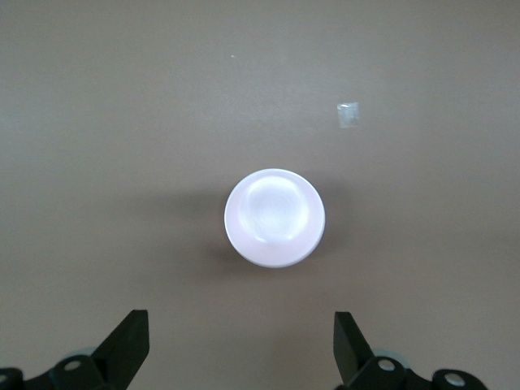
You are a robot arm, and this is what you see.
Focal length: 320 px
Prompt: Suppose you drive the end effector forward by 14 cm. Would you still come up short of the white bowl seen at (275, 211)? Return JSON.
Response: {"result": true}

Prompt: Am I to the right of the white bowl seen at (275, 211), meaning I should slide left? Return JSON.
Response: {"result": false}

